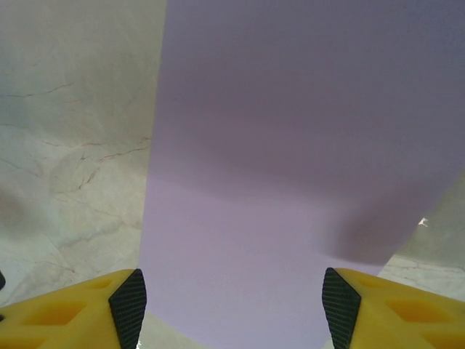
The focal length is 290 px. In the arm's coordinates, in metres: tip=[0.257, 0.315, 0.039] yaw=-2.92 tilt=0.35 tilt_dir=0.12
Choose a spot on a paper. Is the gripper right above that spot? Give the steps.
Paper: pixel (290, 145)
Going straight down, the gripper lands at: (256, 233)
Gap right in the picture ~ 0.011 m
Gap up in the picture ~ 0.040 m
Picture right, in the arm's axes = (cos(yaw), sin(yaw)) = (cos(-2.92), sin(-2.92)) = (-0.976, -0.220)
Picture up, in the arm's axes = (-sin(yaw), cos(yaw)) = (0.220, -0.976)
Move = gap right * picture right + gap up * picture up = 0.011 * (-0.976, -0.220) + 0.040 * (0.220, -0.976) = (-0.002, -0.041) m
Goal = tip + move = (0.257, 0.315) + (-0.002, -0.041) = (0.255, 0.274) m
Length of the move = sqrt((-0.002)**2 + (-0.041)**2) = 0.041 m
Lined up (within 0.02 m)? 0.041 >= 0.02, so no
